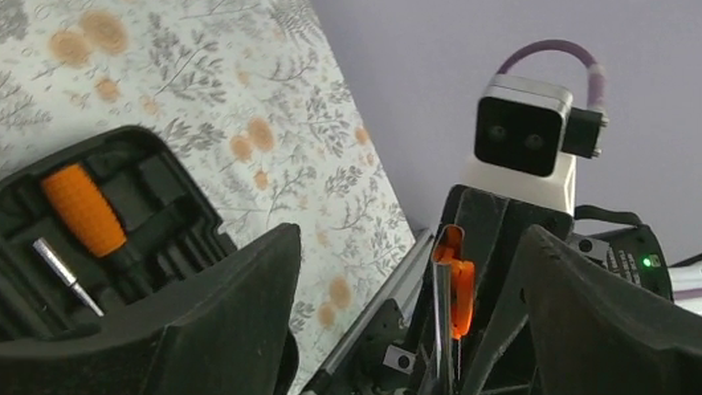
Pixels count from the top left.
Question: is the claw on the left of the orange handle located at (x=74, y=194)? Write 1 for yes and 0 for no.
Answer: 0

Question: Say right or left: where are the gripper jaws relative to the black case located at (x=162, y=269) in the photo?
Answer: right

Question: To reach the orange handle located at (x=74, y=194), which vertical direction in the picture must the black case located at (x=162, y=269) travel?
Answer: up

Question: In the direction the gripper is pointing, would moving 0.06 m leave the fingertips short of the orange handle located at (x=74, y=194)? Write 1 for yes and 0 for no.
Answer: 1

